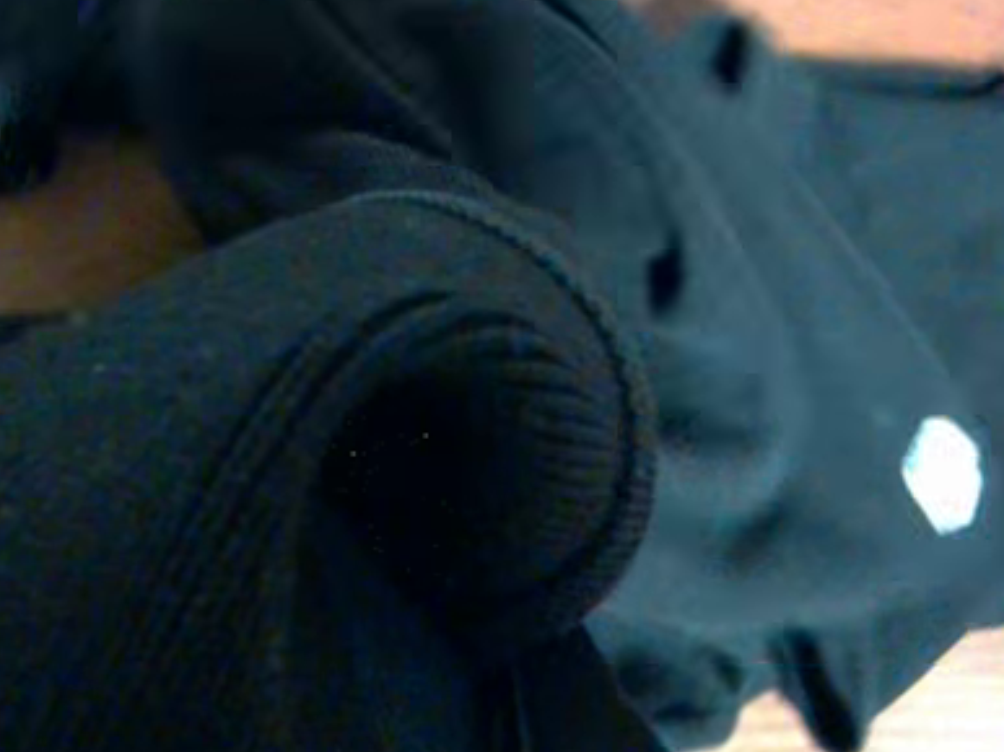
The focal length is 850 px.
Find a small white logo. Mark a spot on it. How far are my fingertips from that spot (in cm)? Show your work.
Where the fingertips would meet: pixel (450, 600), depth ≈ 9.5 cm
Small white logo: pixel (945, 457), depth ≈ 28.2 cm
Ahead = object depth - fingertip depth = 28.2 - 9.5 = 18.7 cm
Right of the fingertips ≈ 16.5 cm
Down from the fingertips ≈ 1.9 cm
Distance = sqrt(ahead^2 + right^2 + down^2) = sqrt(18.7^2 + 16.5^2 + 1.9^2) = 25.0 cm
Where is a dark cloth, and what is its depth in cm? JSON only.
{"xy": [211, 525], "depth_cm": 5.9}
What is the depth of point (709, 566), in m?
0.252
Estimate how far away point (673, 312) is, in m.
0.246
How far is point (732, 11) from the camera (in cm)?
25.9
